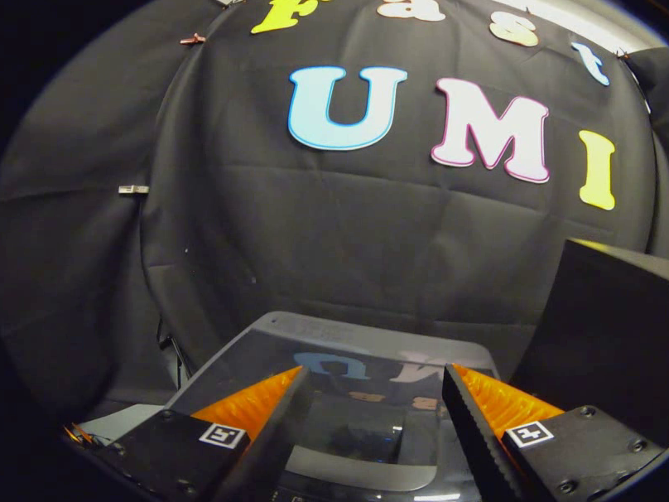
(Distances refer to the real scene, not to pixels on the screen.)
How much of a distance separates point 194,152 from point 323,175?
14.5 centimetres

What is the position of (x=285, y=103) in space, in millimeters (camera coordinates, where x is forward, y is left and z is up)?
(222, 54, 160)

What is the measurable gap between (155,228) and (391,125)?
0.265 metres

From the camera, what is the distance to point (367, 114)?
211 mm

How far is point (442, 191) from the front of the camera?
21.2 centimetres

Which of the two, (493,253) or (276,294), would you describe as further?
(276,294)

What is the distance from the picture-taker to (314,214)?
0.235 meters

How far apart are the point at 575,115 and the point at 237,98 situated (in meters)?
0.360

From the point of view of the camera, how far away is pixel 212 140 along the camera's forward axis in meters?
0.236

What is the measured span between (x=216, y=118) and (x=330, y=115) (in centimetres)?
12.3

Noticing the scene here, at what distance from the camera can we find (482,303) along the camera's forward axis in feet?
0.724

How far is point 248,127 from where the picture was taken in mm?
230

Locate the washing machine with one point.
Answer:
(342,349)

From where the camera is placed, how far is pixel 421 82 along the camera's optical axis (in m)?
0.198

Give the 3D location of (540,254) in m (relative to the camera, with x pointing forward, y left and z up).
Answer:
(0.203, -0.192, -0.002)

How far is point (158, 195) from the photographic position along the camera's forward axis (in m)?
0.244
